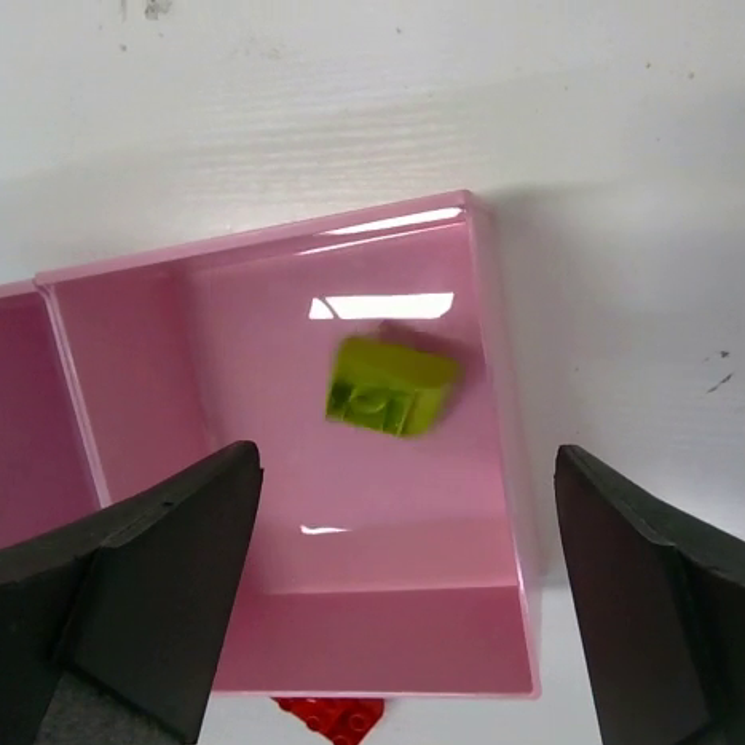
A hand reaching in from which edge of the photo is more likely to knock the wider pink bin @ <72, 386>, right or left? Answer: left
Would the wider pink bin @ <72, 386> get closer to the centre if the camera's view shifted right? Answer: no
